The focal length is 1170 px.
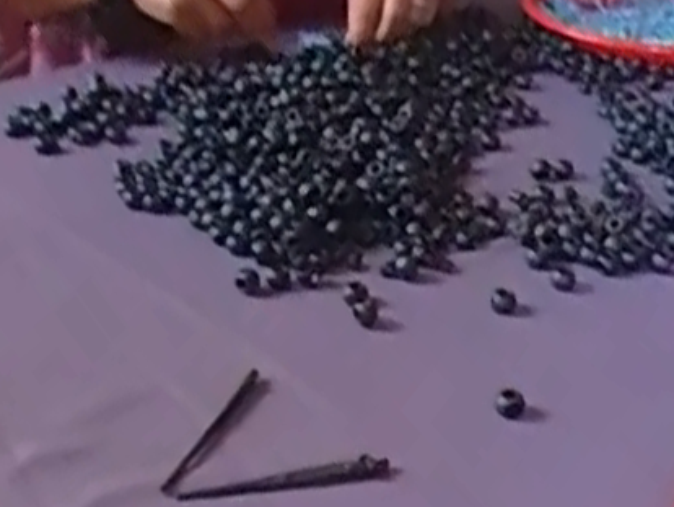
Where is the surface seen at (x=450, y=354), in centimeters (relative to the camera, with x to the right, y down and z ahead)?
(6.4, 5.7, 66.6)

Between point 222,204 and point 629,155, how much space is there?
0.313 metres

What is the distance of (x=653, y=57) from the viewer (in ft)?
3.453

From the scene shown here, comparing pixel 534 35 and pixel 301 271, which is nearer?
pixel 301 271

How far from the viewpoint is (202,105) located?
95.6 cm

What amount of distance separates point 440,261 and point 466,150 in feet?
0.522

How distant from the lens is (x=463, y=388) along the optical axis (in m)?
0.640

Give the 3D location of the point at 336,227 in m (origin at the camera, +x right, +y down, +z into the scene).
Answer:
(-0.001, -0.017, 0.771)

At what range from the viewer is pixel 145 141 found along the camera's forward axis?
0.913 metres

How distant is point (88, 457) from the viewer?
0.598m

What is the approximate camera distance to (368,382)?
642 mm

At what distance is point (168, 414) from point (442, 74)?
47.5cm

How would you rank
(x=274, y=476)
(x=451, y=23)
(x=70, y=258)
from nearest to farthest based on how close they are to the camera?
(x=274, y=476) → (x=70, y=258) → (x=451, y=23)

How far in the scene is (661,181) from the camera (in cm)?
83.8

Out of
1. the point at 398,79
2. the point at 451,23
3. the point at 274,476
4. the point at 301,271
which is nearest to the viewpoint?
the point at 274,476

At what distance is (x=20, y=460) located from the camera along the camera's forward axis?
1.913 ft

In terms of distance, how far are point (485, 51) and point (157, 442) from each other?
56.6cm

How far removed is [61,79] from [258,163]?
270 mm

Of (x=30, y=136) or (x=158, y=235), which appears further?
(x=30, y=136)

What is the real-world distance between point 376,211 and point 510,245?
9.1 cm

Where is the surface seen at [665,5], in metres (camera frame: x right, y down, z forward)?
(0.316, -0.239, 1.125)

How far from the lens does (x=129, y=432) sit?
0.608 meters

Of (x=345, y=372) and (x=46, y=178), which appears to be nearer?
(x=345, y=372)
